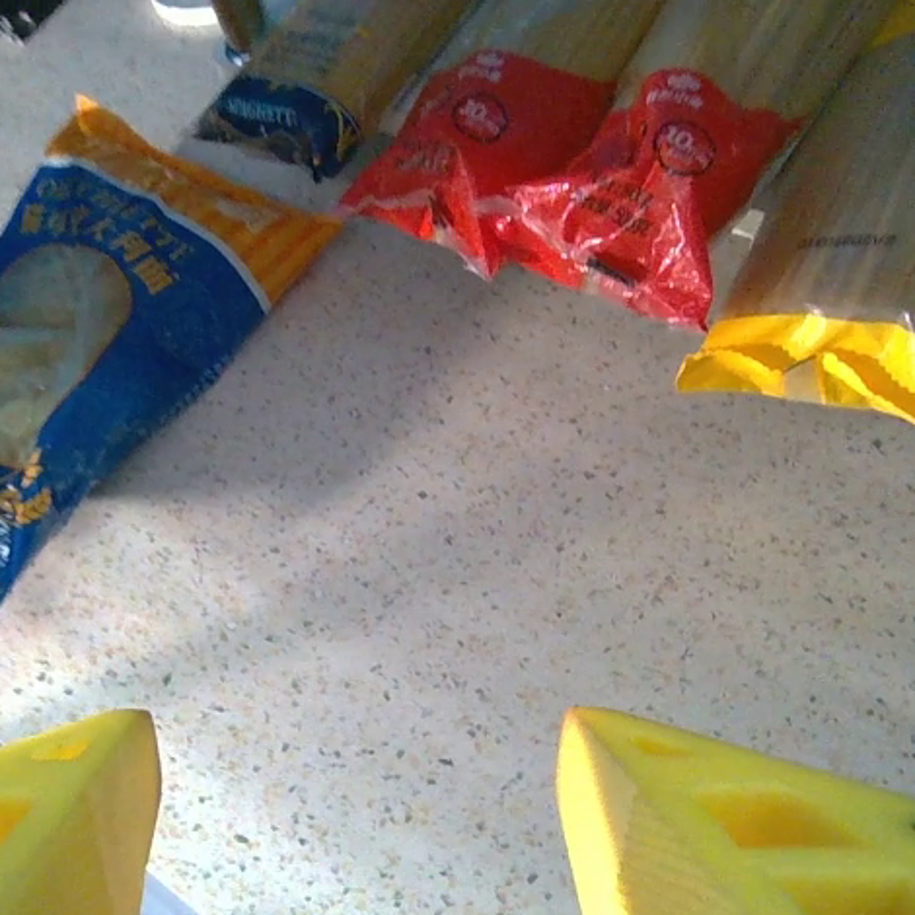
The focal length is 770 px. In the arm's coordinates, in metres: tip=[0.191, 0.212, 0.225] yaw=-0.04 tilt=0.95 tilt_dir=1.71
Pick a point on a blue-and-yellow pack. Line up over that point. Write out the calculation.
Blue-and-yellow pack: at (133, 271)
Where the gripper would land: (495, 816)
Gap right in the image ≈ -0.137 m
Gap up in the image ≈ 0.226 m
Image right, in the arm's axes = (cos(yaw), sin(yaw)) = (cos(-0.04), sin(-0.04)) = (0.999, -0.040)
Image up, in the arm's axes = (-sin(yaw), cos(yaw)) = (0.040, 0.999)
Move = gap right × image right + gap up × image up = -0.137 × (0.999, -0.040) + 0.226 × (0.040, 0.999) = (-0.128, 0.231) m
Target = tip + move = (0.191, 0.212) + (-0.128, 0.231) = (0.063, 0.443) m
Distance to move = √((-0.128)² + 0.231²) = 0.264 m
Lined up before the move (within 0.02 m)? 0.264 ≥ 0.02, so no
